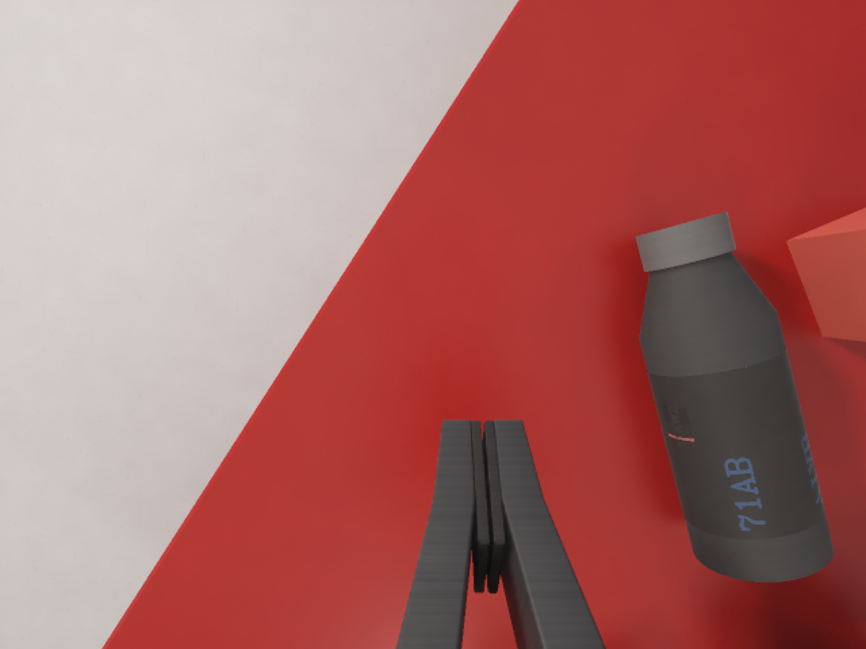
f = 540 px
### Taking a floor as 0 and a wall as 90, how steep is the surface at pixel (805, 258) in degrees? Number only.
90

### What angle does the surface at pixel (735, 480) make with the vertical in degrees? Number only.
60

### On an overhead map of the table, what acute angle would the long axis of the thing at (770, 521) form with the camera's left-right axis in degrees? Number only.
75

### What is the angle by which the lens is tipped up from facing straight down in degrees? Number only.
4

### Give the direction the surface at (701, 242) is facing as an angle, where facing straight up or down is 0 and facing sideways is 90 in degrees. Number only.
5

